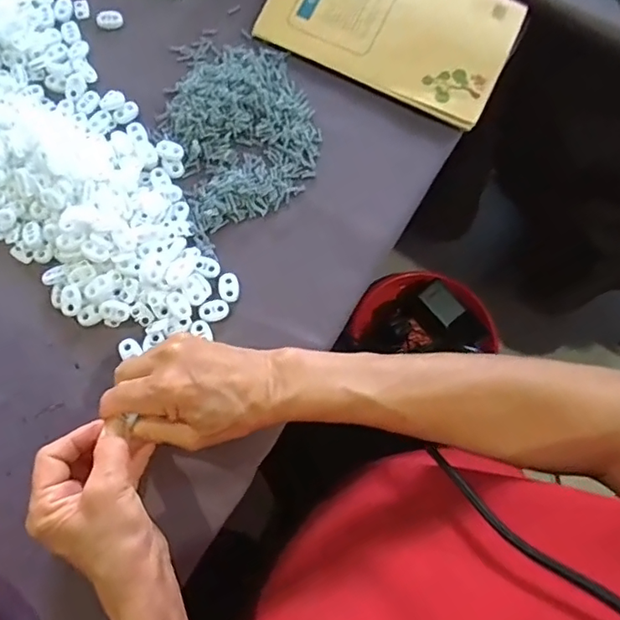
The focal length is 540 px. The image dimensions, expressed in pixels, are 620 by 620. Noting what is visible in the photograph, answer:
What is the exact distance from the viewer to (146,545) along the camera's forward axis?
0.306 metres

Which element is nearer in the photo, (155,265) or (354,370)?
(354,370)

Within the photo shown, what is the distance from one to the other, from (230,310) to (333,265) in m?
0.092

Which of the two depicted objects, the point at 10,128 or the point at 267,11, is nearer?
the point at 10,128

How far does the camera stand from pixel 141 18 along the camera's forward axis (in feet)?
1.556

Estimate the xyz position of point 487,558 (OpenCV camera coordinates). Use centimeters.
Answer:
(9.1, 12.9, 29.4)

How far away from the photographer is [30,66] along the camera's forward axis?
0.441 meters

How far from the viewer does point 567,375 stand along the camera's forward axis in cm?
33.0

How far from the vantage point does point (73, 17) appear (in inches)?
18.29

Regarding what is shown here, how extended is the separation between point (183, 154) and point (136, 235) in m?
0.081

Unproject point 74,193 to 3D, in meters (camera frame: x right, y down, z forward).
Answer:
(-0.180, -0.089, 0.400)

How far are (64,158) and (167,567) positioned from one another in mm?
303

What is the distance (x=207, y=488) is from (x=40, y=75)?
366 millimetres

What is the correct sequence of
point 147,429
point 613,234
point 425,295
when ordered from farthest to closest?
point 425,295 → point 613,234 → point 147,429

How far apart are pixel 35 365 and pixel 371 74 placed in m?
0.364

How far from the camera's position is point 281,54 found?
47.3cm

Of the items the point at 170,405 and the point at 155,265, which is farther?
the point at 155,265

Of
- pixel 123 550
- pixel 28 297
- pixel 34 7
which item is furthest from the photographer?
pixel 34 7

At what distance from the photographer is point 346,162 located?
454 mm

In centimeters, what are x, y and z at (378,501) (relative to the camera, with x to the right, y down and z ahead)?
(4.7, 13.4, 39.0)

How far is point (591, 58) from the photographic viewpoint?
56.3 centimetres

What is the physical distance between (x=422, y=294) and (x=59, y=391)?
66.4 centimetres

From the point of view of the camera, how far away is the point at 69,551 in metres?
0.302
